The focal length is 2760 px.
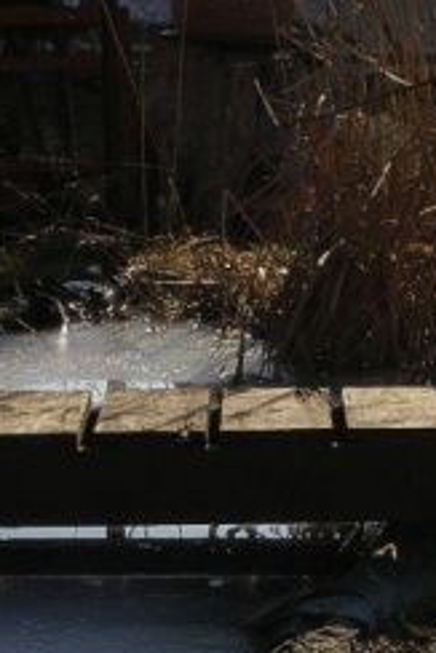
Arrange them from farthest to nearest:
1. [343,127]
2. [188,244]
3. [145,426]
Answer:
[188,244] > [343,127] > [145,426]

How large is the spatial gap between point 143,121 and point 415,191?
180 centimetres

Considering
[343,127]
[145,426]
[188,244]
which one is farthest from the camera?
[188,244]

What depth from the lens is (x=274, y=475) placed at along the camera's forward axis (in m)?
5.59

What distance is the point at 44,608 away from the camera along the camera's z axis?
5.57 meters

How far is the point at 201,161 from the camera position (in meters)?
10.2

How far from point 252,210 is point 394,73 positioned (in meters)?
1.47

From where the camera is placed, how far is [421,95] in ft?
23.6

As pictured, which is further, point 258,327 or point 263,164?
point 263,164

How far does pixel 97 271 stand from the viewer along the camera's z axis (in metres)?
8.88

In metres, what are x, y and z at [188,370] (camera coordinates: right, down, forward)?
(-0.08, 0.12, 7.56)

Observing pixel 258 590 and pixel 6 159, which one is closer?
pixel 258 590

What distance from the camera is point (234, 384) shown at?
724 cm

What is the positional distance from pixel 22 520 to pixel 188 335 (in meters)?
2.51

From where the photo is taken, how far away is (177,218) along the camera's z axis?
9341mm

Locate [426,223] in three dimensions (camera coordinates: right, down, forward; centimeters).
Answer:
(55, -27, 731)

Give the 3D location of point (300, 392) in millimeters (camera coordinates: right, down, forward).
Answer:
(181, 142, 6020)

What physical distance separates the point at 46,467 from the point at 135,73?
527 centimetres

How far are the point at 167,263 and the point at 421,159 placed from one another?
1.73 meters

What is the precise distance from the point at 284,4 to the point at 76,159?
1352 mm

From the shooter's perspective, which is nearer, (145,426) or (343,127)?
(145,426)

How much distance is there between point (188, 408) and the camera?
5.81 metres

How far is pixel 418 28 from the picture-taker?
294 inches
